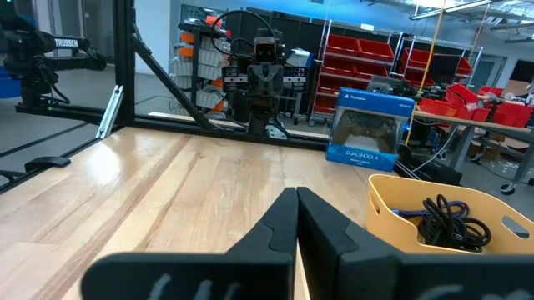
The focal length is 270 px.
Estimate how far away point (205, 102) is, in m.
2.851
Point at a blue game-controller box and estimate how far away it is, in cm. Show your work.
Pixel: (373, 113)
Edges: (362, 166), (377, 93)
Apparent size = sqrt((377 - 362)^2 + (166 - 93)^2) = 75 px
Real size ≈ 18.3 cm
Distance = focal length * real size / apparent size = 270 * 18.3 / 75 = 65.9 cm
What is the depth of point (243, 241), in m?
0.063
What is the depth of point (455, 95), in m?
2.524
